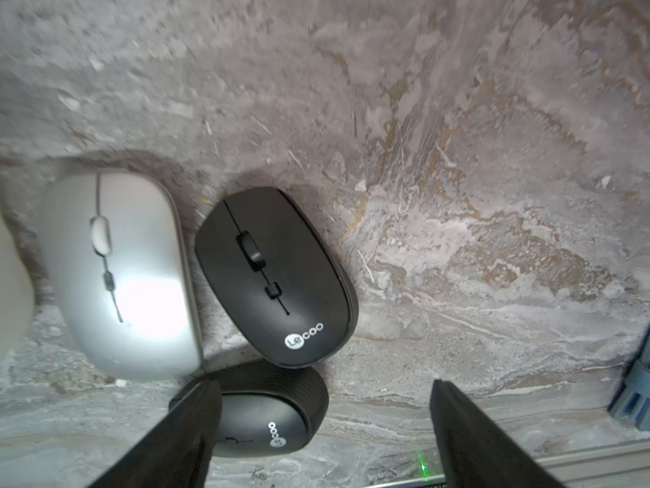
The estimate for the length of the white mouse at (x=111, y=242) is 9.9 cm.
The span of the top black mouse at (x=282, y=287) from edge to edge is 5.6 cm.
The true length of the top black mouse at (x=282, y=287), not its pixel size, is 8.9 cm.
